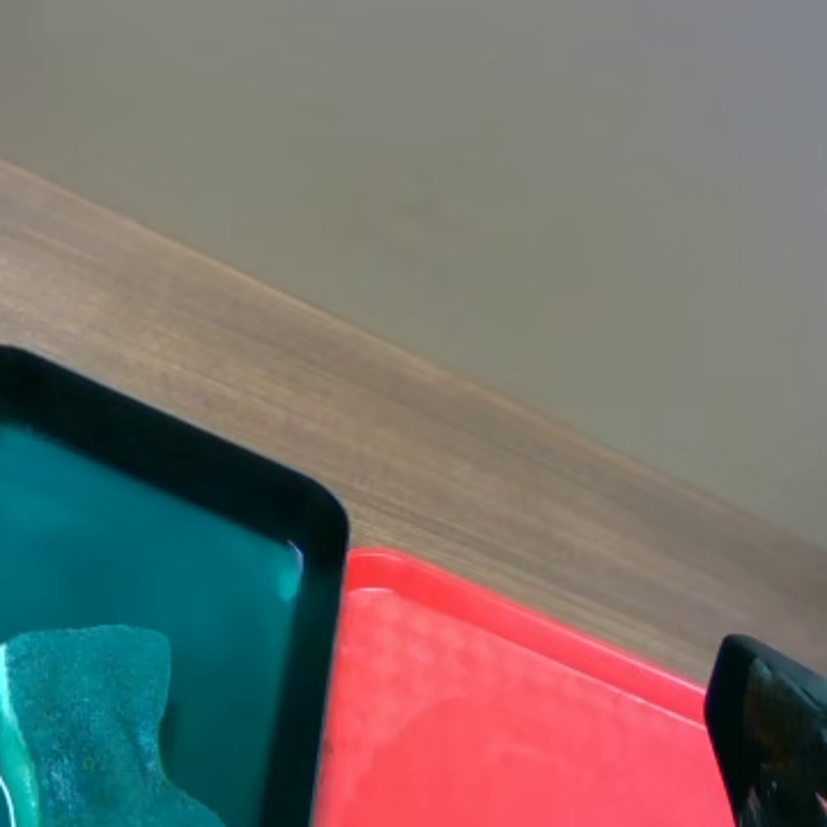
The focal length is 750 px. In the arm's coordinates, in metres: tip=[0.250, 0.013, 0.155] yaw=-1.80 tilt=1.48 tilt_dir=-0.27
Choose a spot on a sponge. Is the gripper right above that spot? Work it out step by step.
Sponge: at (74, 678)
Going straight down, the gripper lands: below the image
Gap right in the image: about -0.025 m
Gap up in the image: about 0.090 m
Image right, in the arm's axes = (cos(yaw), sin(yaw)) = (cos(-1.80), sin(-1.80)) = (-0.227, -0.974)
Image up, in the arm's axes = (-sin(yaw), cos(yaw)) = (0.974, -0.227)
Move = gap right * image right + gap up * image up = -0.025 * (-0.227, -0.974) + 0.090 * (0.974, -0.227) = (0.093, 0.004) m
Target = tip + move = (0.250, 0.013) + (0.093, 0.004) = (0.343, 0.017) m
Distance to move = sqrt(0.093^2 + 0.004^2) = 0.093 m
Lined up (within 0.02 m)? 0.093 >= 0.02, so no
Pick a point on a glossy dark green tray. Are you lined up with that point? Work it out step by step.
Glossy dark green tray: at (24, 506)
Going straight down, the gripper lands: below the image
Gap right in the image: about -0.068 m
Gap up in the image: about 0.181 m
Image right, in the arm's axes = (cos(yaw), sin(yaw)) = (cos(-1.80), sin(-1.80)) = (-0.227, -0.974)
Image up, in the arm's axes = (-sin(yaw), cos(yaw)) = (0.974, -0.227)
Move = gap right * image right + gap up * image up = -0.068 * (-0.227, -0.974) + 0.181 * (0.974, -0.227) = (0.192, 0.025) m
Target = tip + move = (0.250, 0.013) + (0.192, 0.025) = (0.442, 0.038) m
Distance to move = sqrt(0.192^2 + 0.025^2) = 0.194 m
Lined up (within 0.02 m)? 0.194 >= 0.02, so no
